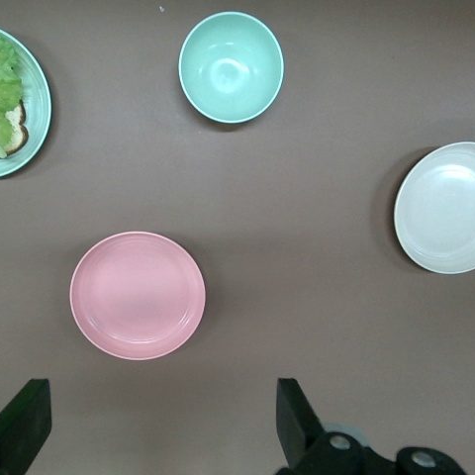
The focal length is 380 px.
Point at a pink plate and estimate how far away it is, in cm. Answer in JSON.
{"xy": [137, 291], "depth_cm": 58.6}
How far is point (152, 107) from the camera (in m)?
0.540
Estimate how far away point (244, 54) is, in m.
0.522
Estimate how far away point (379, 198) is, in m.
0.577
